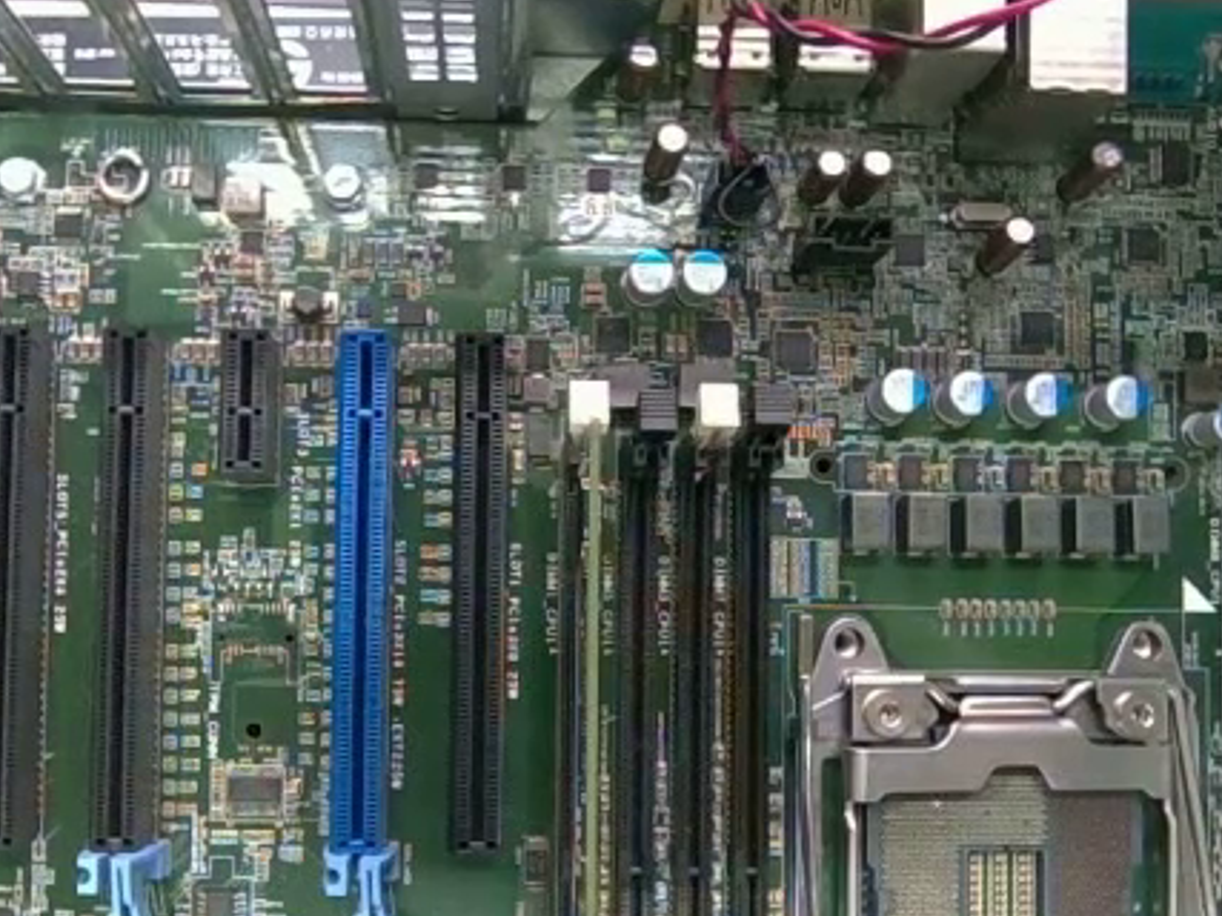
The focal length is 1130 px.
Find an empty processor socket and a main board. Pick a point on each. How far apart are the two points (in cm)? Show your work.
Empty processor socket: at (1005, 888), depth: about 20.3 cm
Main board: at (307, 273), depth: about 20.6 cm
Offset in the image plane: about 16.9 cm
Depth offset = 20.6 - 20.3 = 0.3 cm
Straight-line distance = sqrt(offset in the image plane^2 + depth offset^2) = sqrt(16.9^2 + 0.3^2) = 16.9 cm
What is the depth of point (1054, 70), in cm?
18.2
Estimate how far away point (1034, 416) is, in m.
0.204
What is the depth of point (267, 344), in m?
0.199
